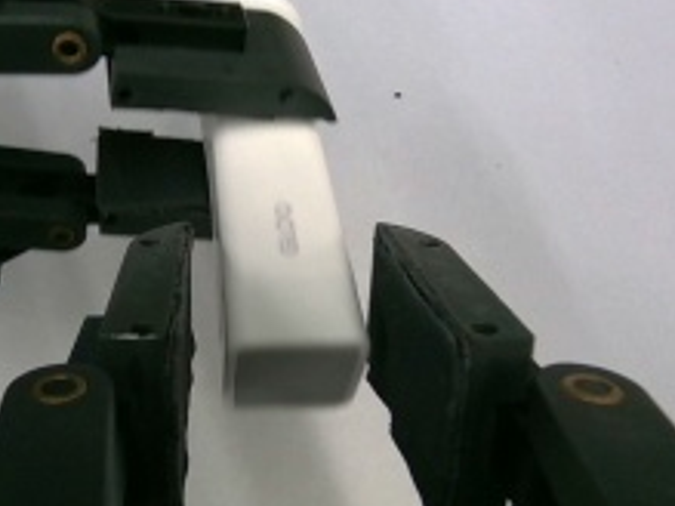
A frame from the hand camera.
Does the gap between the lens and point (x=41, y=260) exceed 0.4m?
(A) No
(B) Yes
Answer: A
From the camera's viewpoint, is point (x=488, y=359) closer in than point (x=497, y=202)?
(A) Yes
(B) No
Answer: A
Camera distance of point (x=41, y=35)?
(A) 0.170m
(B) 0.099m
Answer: B
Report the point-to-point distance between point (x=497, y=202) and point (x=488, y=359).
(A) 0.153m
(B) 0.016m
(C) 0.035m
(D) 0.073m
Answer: A
